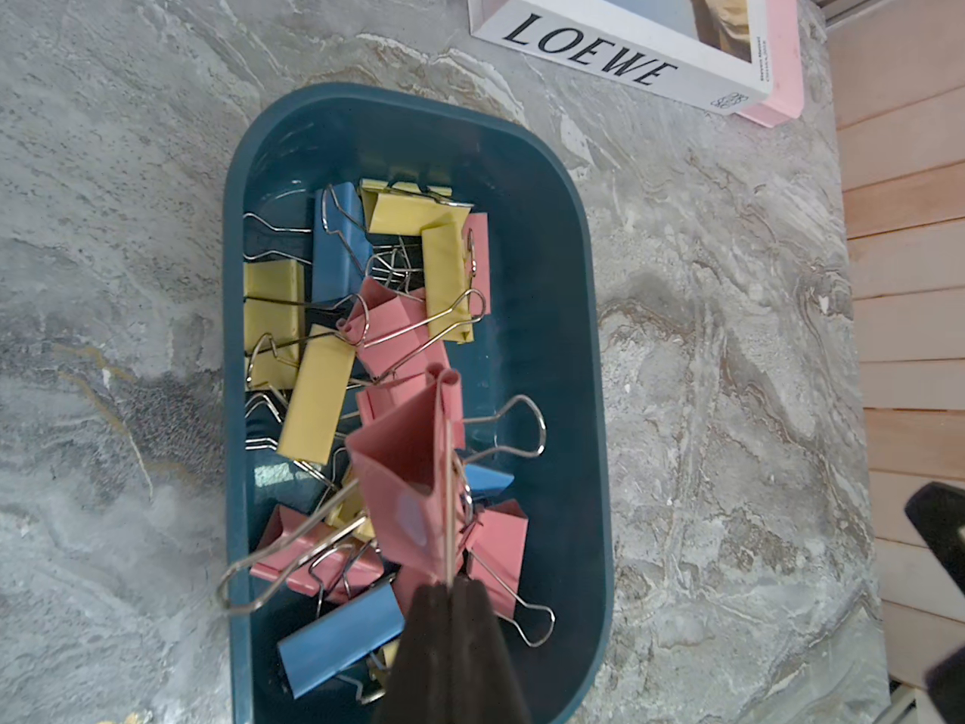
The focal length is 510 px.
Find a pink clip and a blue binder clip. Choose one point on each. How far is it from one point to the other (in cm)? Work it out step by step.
Pink clip: at (337, 573), depth ≈ 21.3 cm
Blue binder clip: at (363, 624), depth ≈ 21.4 cm
Gap in the image plane ≈ 2.3 cm
Depth gap = 21.4 − 21.3 = 0.1 cm
Distance = √(gap in the image plane² + depth gap²) = √(2.3² + 0.1²) = 2.3 cm
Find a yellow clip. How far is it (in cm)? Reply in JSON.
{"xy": [307, 435], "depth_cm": 20.6}
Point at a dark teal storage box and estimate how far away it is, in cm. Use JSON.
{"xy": [342, 132], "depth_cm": 20.1}
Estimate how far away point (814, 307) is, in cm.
50.3
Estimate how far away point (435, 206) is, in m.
0.244
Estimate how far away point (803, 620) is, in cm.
44.6
